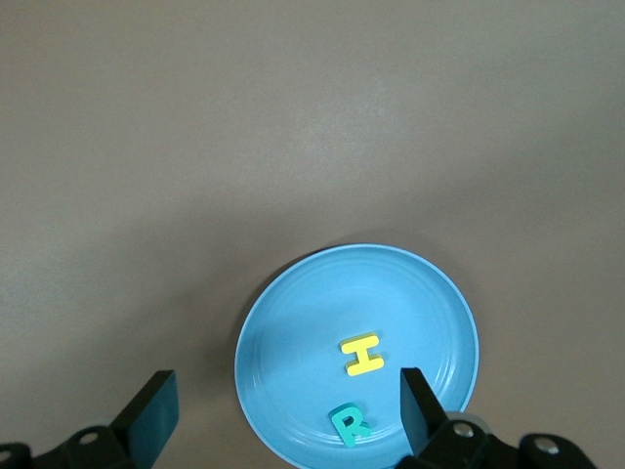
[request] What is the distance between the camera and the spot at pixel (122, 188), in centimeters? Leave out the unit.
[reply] 28.9
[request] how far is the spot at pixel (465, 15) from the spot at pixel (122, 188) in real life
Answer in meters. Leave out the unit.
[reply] 0.303
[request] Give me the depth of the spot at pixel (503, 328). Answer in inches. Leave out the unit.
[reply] 13.2
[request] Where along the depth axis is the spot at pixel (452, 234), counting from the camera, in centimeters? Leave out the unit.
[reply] 32.1
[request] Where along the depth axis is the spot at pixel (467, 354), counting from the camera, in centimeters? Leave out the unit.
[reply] 31.4
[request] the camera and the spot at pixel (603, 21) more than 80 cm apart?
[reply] nope
